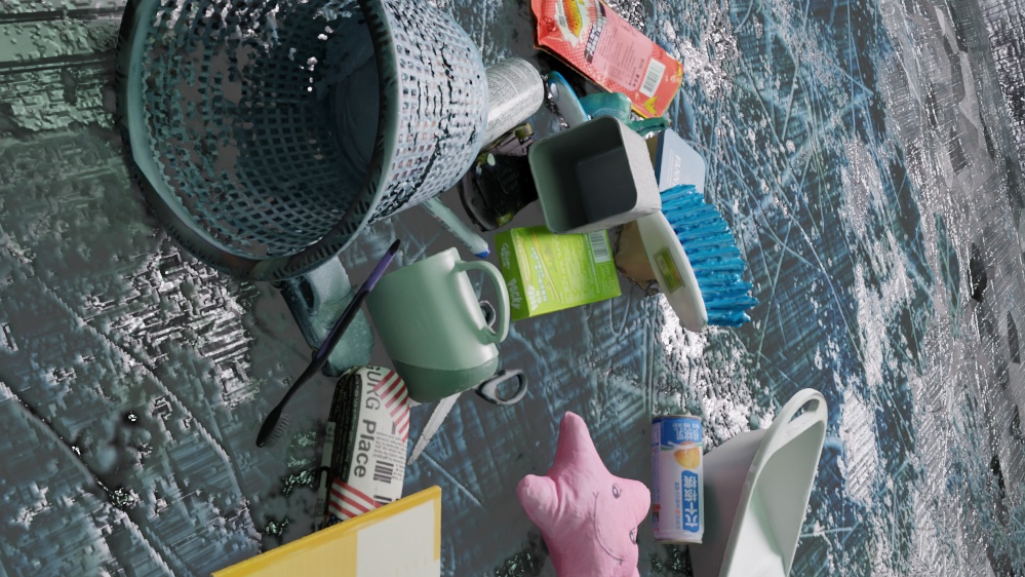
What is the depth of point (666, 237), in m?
0.94
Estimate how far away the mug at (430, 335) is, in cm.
74.9
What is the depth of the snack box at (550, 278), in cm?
93.7
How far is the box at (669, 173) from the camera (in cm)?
105.3
